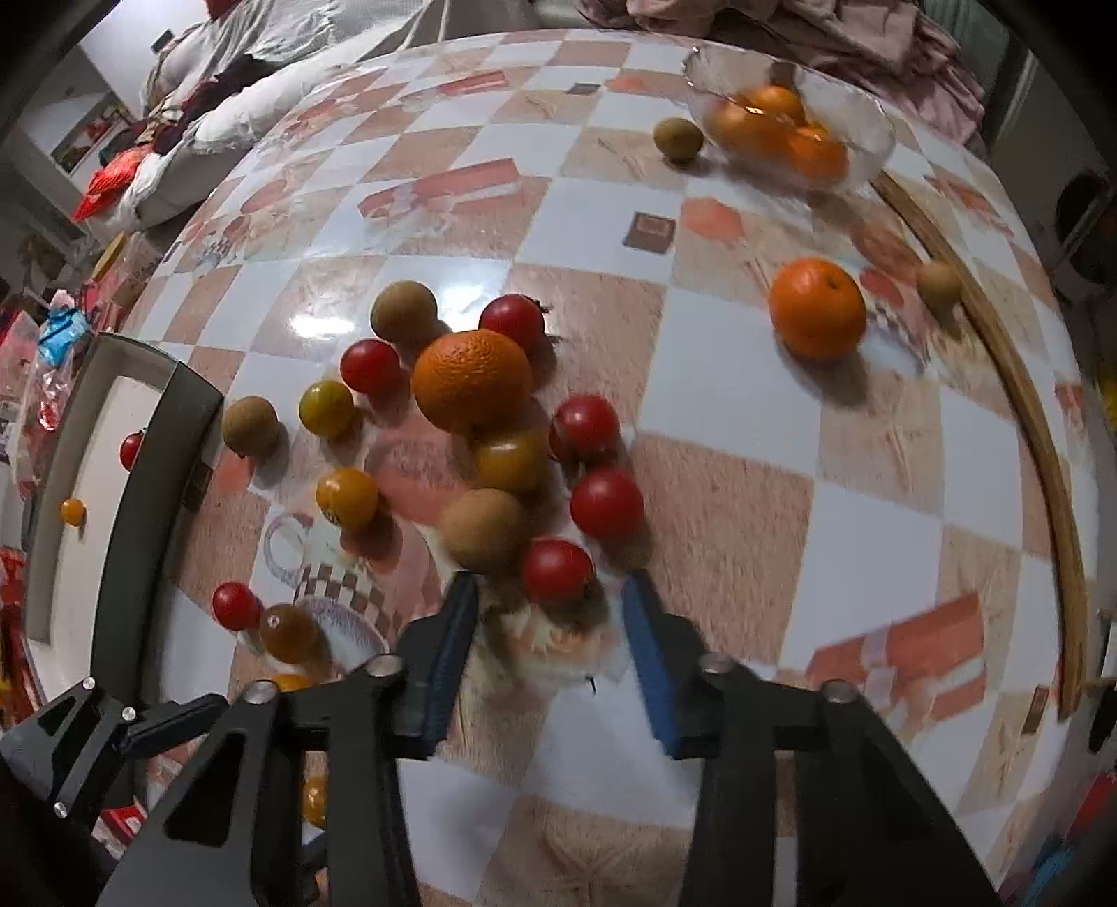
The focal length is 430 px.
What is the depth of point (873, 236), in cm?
15.0
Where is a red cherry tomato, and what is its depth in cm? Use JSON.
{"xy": [607, 501], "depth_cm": 11.7}
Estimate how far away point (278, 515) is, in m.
0.15
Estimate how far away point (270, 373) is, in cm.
17.1
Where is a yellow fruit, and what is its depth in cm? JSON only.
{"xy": [327, 407], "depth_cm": 14.0}
